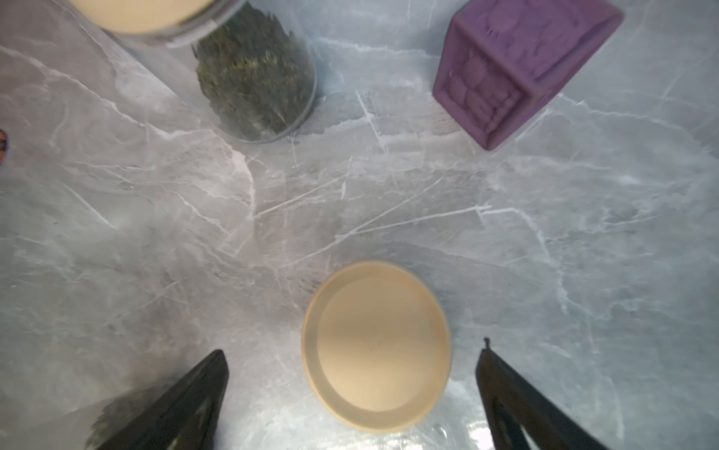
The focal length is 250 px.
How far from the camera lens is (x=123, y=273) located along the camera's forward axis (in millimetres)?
185

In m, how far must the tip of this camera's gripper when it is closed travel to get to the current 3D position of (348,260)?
0.075

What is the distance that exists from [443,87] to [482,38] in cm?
4.0

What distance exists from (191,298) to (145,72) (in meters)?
0.187

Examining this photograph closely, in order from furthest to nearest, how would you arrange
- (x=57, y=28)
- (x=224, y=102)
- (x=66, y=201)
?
1. (x=57, y=28)
2. (x=66, y=201)
3. (x=224, y=102)

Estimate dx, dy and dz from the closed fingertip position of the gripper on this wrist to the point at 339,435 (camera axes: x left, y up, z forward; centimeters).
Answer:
(0.8, -6.8, 5.3)

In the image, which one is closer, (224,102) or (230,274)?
(224,102)

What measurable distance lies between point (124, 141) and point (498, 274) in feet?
0.971

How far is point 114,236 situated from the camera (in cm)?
19.2

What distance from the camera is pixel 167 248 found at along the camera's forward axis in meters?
0.184

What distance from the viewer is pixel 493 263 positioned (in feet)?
0.501

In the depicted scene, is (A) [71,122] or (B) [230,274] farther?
(A) [71,122]

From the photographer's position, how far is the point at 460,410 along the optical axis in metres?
0.142

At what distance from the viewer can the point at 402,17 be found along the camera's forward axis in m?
0.193

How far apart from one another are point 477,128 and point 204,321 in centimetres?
21.5

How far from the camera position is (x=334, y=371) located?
0.452 ft

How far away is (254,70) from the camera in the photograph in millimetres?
127

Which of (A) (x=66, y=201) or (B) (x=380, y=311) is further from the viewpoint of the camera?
(A) (x=66, y=201)

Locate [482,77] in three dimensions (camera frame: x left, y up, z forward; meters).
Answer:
(-0.068, 0.069, 0.131)

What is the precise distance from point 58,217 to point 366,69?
0.881 feet

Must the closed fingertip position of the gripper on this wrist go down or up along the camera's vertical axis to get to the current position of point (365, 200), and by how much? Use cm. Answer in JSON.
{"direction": "up", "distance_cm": 6.3}

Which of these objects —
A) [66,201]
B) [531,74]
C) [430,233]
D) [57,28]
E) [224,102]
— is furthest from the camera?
[57,28]

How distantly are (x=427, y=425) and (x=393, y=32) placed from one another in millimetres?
247

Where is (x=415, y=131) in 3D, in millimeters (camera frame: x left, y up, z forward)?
(-44, 57, 175)

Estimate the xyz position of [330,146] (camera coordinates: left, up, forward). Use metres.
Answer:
(0.016, 0.049, 0.181)

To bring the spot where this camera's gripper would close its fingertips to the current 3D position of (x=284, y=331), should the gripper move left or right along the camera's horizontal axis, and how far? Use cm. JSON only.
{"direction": "left", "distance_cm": 4.4}

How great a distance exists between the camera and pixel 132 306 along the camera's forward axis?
7.06 inches
